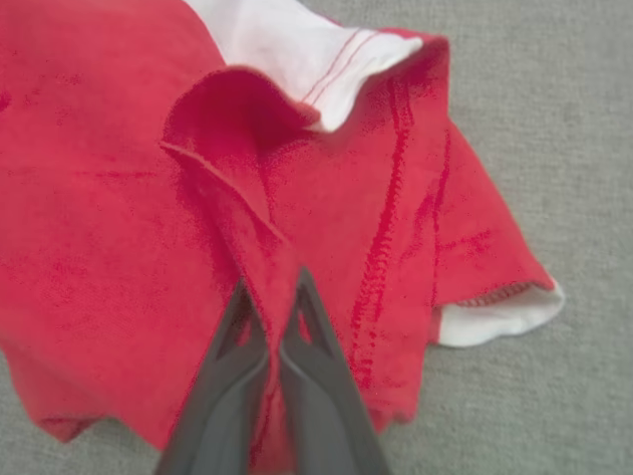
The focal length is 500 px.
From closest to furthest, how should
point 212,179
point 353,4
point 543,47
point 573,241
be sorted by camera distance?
point 212,179 < point 573,241 < point 543,47 < point 353,4

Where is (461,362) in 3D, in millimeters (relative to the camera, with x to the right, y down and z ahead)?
(38, 33, 138)

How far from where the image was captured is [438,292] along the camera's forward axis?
134 mm

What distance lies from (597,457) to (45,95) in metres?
0.166

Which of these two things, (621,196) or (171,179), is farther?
(621,196)

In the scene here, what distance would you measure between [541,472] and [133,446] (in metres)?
0.105

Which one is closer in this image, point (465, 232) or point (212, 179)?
point (212, 179)

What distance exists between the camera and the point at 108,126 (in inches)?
4.71

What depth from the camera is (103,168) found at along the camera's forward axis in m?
0.119

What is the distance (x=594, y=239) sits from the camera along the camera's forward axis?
0.150 m

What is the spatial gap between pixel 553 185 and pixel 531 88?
0.134ft

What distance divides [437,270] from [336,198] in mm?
33

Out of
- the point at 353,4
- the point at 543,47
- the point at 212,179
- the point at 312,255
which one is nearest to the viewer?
the point at 212,179

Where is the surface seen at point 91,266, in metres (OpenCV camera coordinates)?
(-0.054, 0.007, 0.115)

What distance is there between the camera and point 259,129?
0.427 ft

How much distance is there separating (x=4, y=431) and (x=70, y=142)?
0.091 m

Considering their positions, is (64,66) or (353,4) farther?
(353,4)

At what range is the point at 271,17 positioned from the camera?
0.484 feet

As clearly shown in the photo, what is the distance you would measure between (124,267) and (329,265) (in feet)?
0.166

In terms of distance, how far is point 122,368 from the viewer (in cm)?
10.8

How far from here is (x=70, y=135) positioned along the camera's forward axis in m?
0.123

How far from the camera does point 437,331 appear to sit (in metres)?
0.136

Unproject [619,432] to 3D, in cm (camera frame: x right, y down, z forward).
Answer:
(7.3, 4.7, 12.6)
